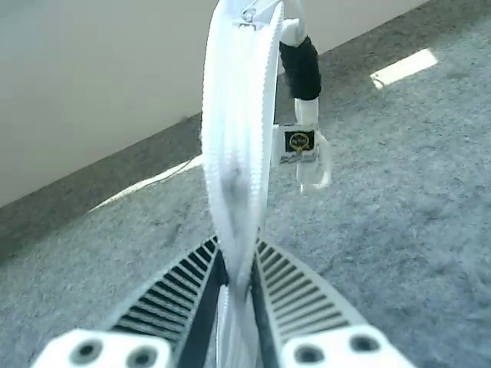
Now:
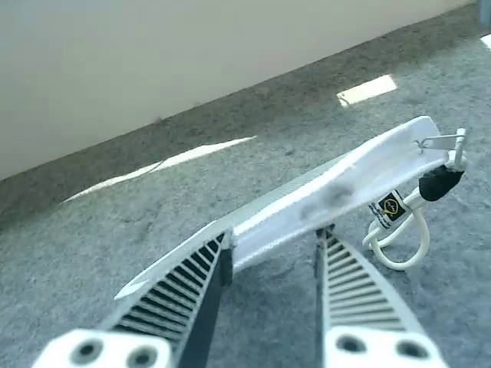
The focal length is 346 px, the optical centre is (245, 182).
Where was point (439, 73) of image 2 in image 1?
[486, 41]
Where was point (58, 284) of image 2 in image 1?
[93, 290]
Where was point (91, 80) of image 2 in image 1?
[114, 83]
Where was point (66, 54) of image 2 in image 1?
[87, 59]
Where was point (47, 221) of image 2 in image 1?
[81, 227]
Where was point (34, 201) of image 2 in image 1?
[68, 208]
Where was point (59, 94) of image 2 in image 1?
[85, 101]
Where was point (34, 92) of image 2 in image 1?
[61, 100]
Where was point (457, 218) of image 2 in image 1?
out of view
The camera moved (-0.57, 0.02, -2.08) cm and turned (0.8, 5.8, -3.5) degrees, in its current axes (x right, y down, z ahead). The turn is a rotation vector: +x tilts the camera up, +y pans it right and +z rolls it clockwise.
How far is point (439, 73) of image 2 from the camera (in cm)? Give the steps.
Same point in image 1: (486, 41)
Lens distortion: small
With the camera's turn undone = (486, 41) rotated by (-0.8, -5.8, 3.5) degrees = (443, 68)
Parallax in y = 68 - 73 = -5 px, too small to triangulate
Depth by eye ~ 46.3 cm
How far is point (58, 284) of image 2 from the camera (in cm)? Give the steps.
Same point in image 1: (93, 290)
Lens distortion: small
With the camera's turn undone = (93, 290) rotated by (-0.8, -5.8, 3.5) degrees = (41, 290)
Parallax in x = 41 - 58 = -17 px
Pixels from centre = 41 - 245 = -204 px
Depth = (focal length * move right - pixels from centre * move ahead) / parallax = (346 * (-0.57) - (-204) * (-2.08)) / (-17) = (-197.22 - 424.32) / (-17) = -621.54 / (-17) = 36.6 cm
